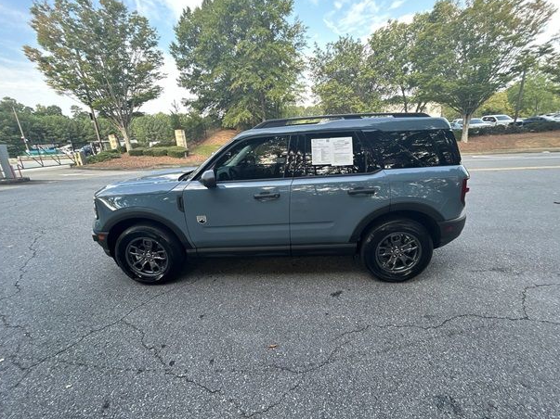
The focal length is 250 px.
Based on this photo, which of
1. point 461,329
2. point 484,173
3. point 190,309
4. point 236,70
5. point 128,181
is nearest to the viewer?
point 461,329

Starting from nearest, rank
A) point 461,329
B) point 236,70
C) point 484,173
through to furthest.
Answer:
point 461,329 < point 484,173 < point 236,70

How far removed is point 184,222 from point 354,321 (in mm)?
2117

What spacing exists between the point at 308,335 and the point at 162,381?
1.19 m

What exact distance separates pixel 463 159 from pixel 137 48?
84.5ft

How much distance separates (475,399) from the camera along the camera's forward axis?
1605mm

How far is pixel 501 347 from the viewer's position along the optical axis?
198cm

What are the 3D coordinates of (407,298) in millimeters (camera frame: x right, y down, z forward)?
(1357, 944, 2647)

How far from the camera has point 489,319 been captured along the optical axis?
7.51 feet

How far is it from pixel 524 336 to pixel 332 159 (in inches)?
90.6

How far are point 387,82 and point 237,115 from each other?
14.0 meters

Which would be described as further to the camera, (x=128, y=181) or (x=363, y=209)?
(x=128, y=181)

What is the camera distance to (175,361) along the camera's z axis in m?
2.03

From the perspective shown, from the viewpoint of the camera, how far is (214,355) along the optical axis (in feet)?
6.78

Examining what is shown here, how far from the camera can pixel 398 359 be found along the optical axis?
193 cm

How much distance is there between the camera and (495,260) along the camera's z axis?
10.9 feet

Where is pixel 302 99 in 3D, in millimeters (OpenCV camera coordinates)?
(2239, -10861, 24982)

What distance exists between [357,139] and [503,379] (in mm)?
2341

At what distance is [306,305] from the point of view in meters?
2.62

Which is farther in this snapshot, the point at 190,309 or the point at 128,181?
the point at 128,181

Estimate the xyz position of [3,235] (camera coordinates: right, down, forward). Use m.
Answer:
(-5.62, 0.54, 5.25)

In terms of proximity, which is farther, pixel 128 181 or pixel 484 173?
pixel 484 173

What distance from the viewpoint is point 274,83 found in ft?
73.3
